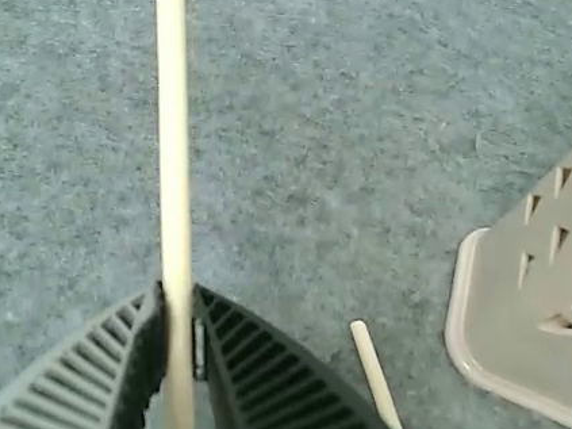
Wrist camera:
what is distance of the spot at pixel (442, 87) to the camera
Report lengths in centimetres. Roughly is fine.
Approx. 30 cm.
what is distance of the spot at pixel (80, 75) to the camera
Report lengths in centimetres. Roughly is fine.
Approx. 25 cm.
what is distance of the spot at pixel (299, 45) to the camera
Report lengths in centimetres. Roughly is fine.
Approx. 29 cm.
